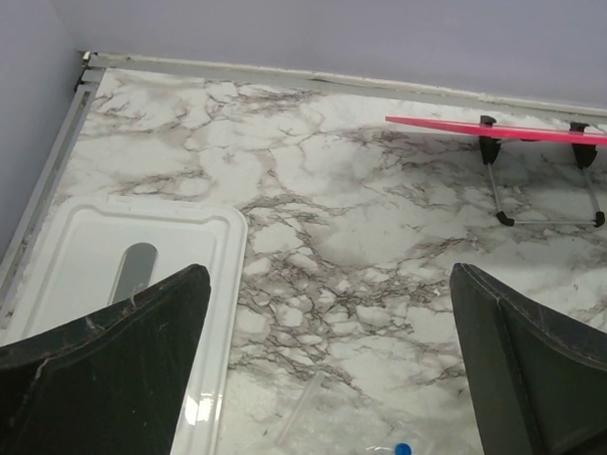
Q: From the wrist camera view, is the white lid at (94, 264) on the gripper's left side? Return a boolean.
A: True
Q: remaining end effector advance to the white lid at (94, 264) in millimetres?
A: Approximately 180 millimeters.
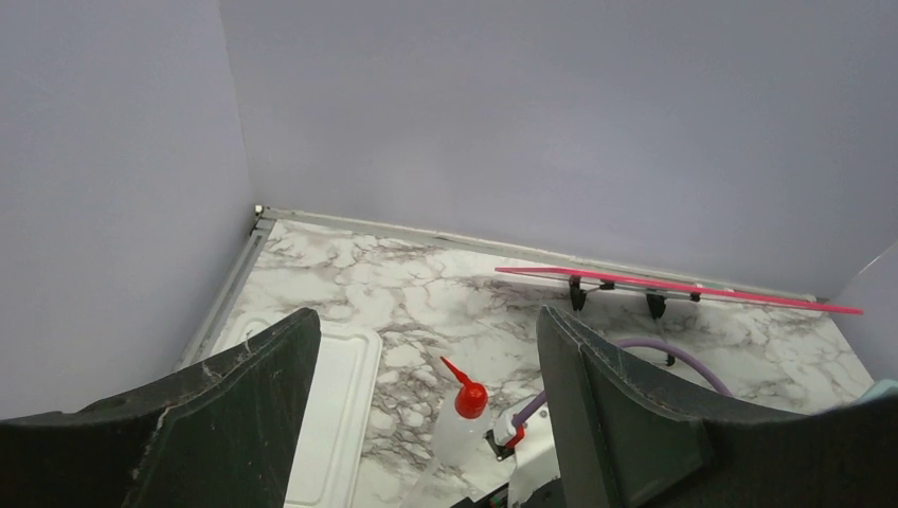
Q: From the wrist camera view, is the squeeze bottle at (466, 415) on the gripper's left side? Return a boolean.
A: False
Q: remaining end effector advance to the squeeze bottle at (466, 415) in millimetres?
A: Approximately 111 millimeters.
